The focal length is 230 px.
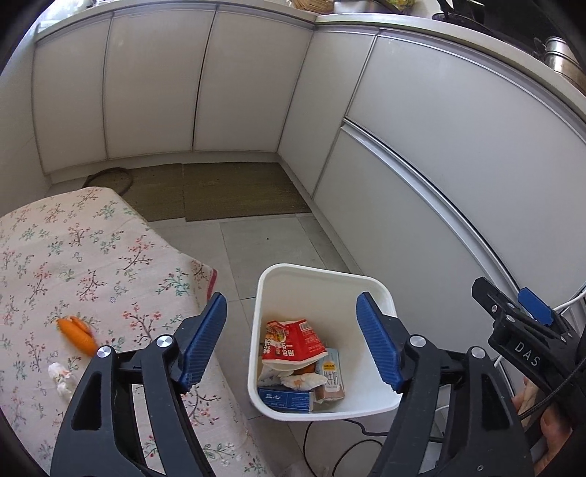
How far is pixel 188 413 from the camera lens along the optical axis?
0.16 metres

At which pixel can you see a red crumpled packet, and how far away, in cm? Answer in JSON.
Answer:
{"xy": [293, 339], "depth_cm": 41.3}

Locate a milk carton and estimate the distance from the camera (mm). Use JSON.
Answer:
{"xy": [332, 372], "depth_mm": 400}

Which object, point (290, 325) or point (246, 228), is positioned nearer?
point (290, 325)

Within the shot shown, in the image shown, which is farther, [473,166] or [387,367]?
[473,166]

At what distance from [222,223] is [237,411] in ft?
2.00

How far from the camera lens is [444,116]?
12.90 inches

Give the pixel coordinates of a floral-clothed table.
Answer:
[92, 257]

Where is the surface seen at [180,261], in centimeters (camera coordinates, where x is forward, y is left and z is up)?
(29.9, 16.4, -3.1)

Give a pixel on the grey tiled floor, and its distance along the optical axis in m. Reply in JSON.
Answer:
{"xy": [264, 242], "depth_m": 0.720}

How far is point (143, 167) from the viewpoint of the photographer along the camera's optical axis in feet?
2.65

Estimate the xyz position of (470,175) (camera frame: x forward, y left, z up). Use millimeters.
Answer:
(308, -328, 120)

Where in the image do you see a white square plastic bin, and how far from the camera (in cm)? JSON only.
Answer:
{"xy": [381, 294], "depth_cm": 35.8}

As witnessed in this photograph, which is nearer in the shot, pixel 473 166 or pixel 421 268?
pixel 473 166

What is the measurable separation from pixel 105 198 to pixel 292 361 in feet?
1.57

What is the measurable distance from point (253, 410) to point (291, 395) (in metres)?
0.11

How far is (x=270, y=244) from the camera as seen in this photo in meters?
0.72

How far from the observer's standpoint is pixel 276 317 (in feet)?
1.36

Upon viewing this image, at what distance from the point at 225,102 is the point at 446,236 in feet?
2.86

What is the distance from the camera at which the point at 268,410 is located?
0.19m

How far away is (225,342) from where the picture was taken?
0.47 metres

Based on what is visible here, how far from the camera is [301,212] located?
2.894 ft
